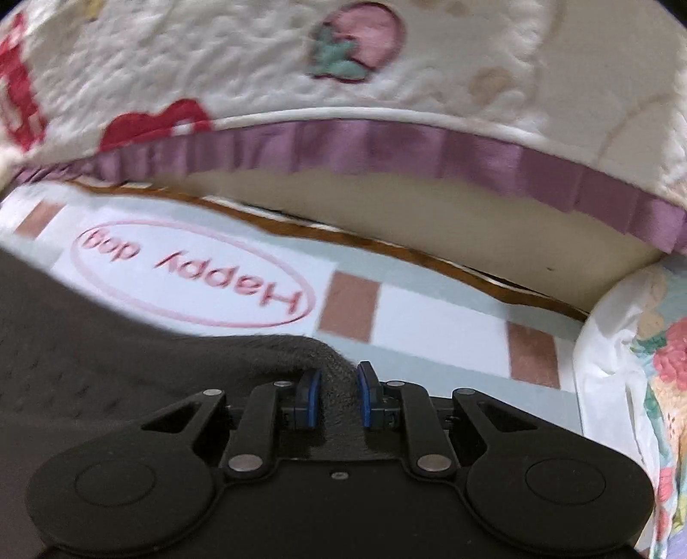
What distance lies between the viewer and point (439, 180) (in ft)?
0.771

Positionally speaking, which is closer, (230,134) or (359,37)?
(359,37)

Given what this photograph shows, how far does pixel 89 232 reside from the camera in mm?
267

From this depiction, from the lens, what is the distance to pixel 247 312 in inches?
9.42

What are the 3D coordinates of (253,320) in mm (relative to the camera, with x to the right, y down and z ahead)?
(-64, 13, 237)

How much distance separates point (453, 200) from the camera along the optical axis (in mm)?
245

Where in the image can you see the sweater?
[301, 348]

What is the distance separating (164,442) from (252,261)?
223 mm

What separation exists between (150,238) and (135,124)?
130 millimetres

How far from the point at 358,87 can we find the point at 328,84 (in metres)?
0.022

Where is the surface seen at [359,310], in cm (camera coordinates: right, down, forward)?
(1.6, 0.5, 25.5)

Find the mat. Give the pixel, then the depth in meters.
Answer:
(430, 310), 0.265 meters

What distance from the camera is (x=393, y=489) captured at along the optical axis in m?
0.053

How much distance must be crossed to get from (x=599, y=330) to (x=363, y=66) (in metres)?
0.332

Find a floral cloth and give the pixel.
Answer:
(644, 366)

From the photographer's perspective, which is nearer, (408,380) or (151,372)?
(151,372)

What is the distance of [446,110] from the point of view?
7.25 inches

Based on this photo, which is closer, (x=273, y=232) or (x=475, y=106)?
(x=475, y=106)

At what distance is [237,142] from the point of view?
25.0 cm

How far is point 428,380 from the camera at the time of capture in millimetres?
227
